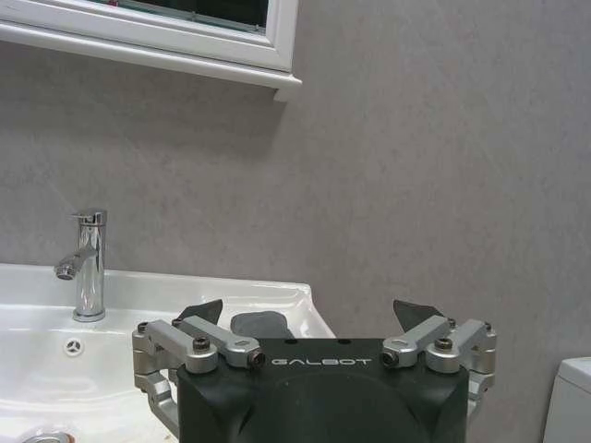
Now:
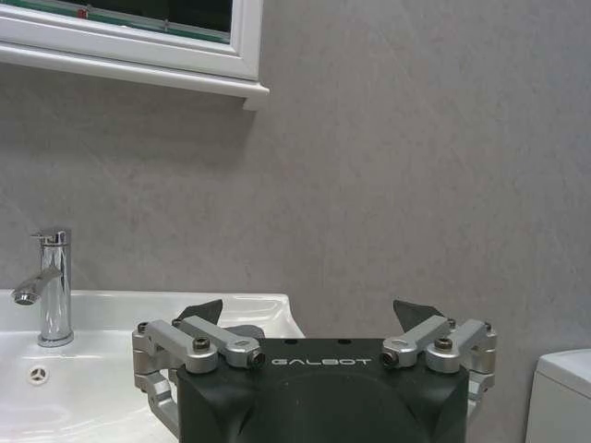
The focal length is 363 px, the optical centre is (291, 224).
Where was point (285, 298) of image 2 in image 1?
[307, 288]
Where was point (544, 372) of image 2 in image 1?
[565, 376]
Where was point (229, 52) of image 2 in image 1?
[264, 43]
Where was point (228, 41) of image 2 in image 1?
[261, 33]
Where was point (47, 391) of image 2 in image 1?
[80, 363]
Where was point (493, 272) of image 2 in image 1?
[517, 273]
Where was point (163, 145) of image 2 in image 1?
[196, 133]
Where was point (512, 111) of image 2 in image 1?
[546, 109]
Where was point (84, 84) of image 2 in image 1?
[123, 72]
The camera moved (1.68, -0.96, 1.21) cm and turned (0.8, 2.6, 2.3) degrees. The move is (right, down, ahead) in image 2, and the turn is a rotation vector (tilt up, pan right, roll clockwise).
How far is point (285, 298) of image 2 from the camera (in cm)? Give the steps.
Match in image 1: (307, 288)
Lens distortion: small
Without the rotation = (307, 288) rotated by (-0.8, -2.6, -2.3) degrees = (293, 293)
Disparity in x = 293 - 285 = 8 px, too small to triangulate
Depth by eye ~ 73.3 cm
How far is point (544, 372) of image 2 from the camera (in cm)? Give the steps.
Match in image 1: (565, 376)
Lens distortion: small
Without the rotation = (565, 376) rotated by (-0.8, -2.6, -2.3) degrees = (547, 366)
Disparity in y = 366 - 372 = -6 px, too small to triangulate
Depth by eye ~ 89.8 cm
